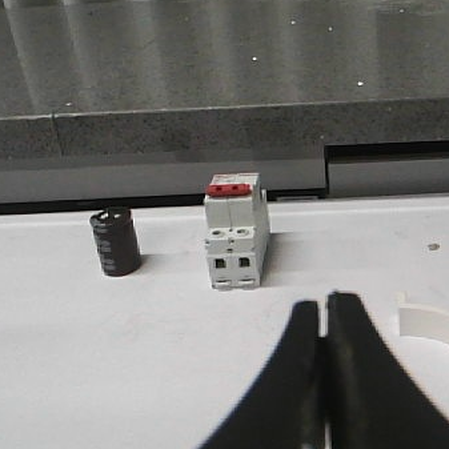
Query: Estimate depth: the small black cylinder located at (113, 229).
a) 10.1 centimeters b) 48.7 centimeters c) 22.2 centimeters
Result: b
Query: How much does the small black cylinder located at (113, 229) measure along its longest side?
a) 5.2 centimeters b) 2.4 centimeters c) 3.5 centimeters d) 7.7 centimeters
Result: a
